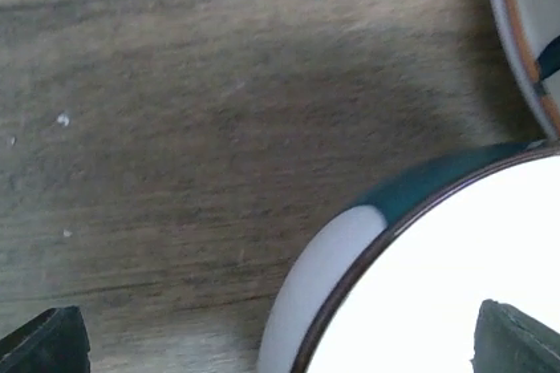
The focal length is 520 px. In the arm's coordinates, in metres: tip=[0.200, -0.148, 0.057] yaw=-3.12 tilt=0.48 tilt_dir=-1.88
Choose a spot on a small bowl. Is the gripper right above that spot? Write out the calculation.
Small bowl: pixel (544, 228)
Spot straight below the gripper: (280, 336)
Offset right in the picture ≈ 0.056 m
Offset up in the picture ≈ 0.018 m
Picture right, in the arm's axes = (cos(yaw), sin(yaw)) = (cos(-3.12), sin(-3.12)) = (-1.000, -0.022)
Picture up, in the arm's axes = (-sin(yaw), cos(yaw)) = (0.022, -1.000)
Move = offset right × picture right + offset up × picture up = 0.056 × (-1.000, -0.022) + 0.018 × (0.022, -1.000) = (-0.056, -0.019) m
Goal = tip + move = (0.200, -0.148) + (-0.056, -0.019) = (0.144, -0.167) m
Length of the move = √((-0.056)² + (-0.019)²) = 0.059 m
Lined up (within 0.02 m)? 0.059 ≥ 0.02, so no
